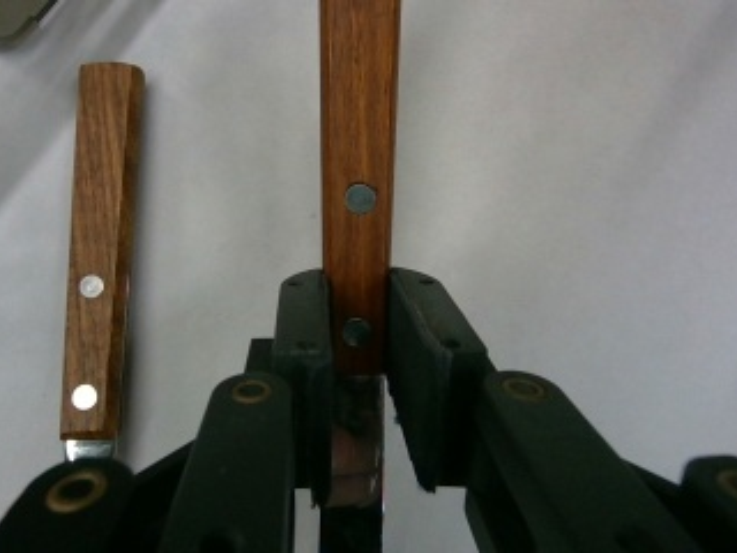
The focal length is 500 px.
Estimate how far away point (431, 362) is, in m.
0.071
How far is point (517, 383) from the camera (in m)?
0.068
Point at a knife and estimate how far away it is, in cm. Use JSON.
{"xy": [109, 81], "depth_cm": 13.1}
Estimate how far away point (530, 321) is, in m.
0.138
